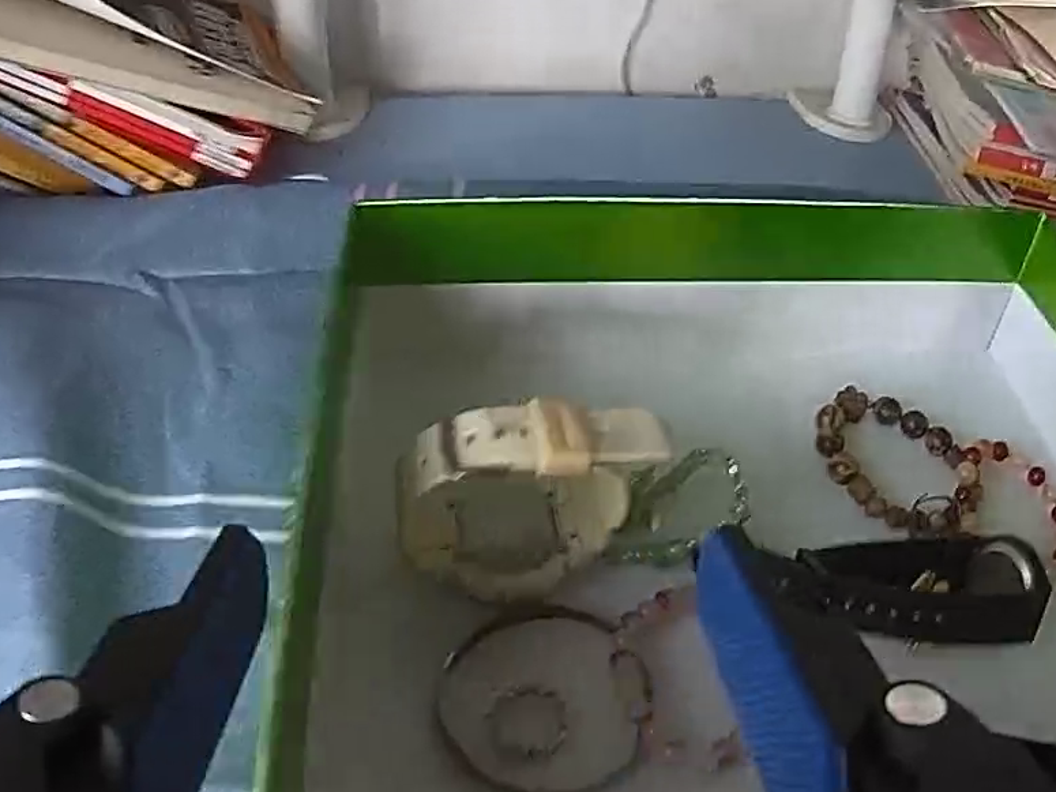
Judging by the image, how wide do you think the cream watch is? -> 0.064 metres
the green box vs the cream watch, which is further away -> the green box
